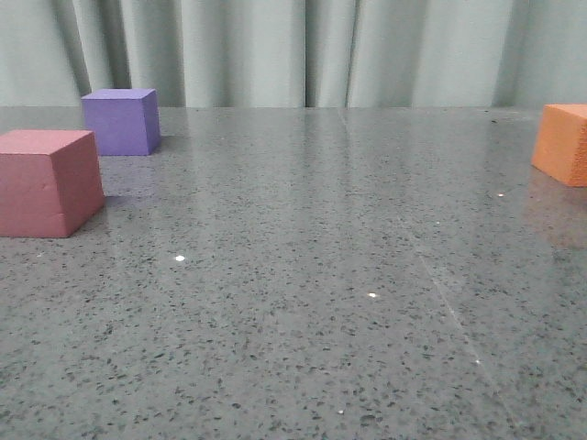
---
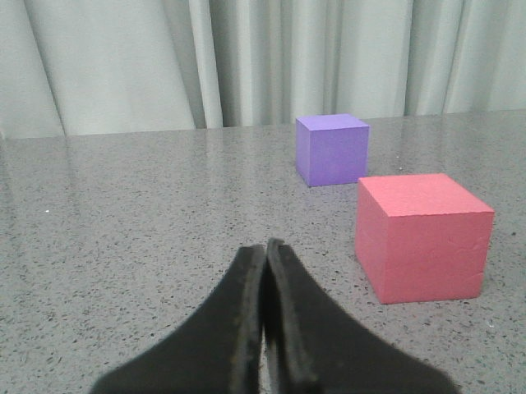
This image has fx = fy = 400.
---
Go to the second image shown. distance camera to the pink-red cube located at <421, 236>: 0.23 m
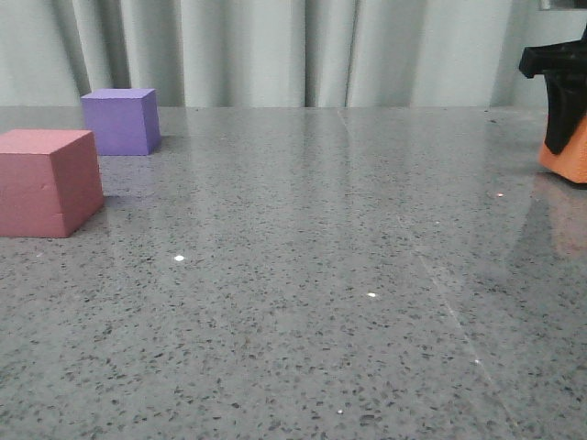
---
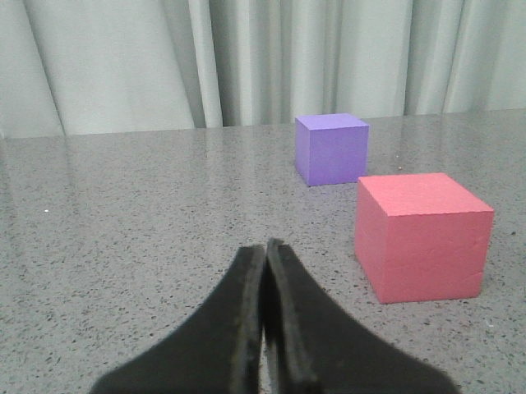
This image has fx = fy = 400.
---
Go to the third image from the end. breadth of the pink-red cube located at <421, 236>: 0.08 m
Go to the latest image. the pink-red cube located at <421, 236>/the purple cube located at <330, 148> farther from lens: the purple cube
